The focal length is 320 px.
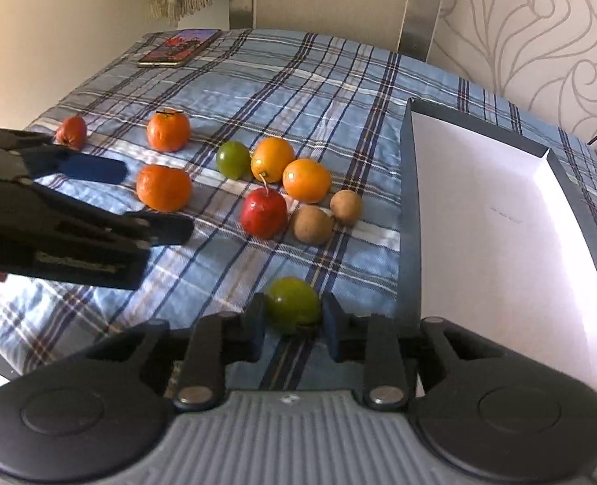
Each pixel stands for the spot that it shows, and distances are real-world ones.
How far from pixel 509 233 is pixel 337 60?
1.054 ft

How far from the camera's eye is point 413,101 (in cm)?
27.7

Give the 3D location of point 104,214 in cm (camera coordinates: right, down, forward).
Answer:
(-8.8, -1.1, 12.9)

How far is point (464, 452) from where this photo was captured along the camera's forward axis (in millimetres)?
40

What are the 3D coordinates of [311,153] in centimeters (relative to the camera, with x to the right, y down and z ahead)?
(1.2, -7.7, 27.5)

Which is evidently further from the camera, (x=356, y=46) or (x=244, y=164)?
(x=356, y=46)

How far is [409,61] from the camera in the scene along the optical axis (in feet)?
1.304

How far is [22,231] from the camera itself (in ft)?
0.282

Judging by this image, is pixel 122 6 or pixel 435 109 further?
pixel 122 6

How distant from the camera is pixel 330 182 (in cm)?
22.8

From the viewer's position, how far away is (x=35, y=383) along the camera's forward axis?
0.048 meters

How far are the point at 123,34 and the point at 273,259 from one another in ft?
1.927

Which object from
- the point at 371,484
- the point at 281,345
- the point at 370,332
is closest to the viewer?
the point at 371,484

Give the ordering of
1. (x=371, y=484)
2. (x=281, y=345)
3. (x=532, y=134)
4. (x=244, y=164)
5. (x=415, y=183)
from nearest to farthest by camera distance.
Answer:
(x=371, y=484) < (x=281, y=345) < (x=415, y=183) < (x=244, y=164) < (x=532, y=134)

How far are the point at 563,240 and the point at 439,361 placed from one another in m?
0.263

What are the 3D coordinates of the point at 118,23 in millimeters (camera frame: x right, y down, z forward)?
(-343, -409, 447)

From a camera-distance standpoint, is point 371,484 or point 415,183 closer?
point 371,484

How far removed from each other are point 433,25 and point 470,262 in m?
0.430

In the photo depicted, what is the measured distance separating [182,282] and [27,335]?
10.9 centimetres

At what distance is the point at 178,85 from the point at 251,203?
0.807 feet

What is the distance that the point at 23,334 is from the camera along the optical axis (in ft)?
0.461

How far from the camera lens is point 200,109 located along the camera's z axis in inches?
12.23

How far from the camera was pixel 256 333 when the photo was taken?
0.096m
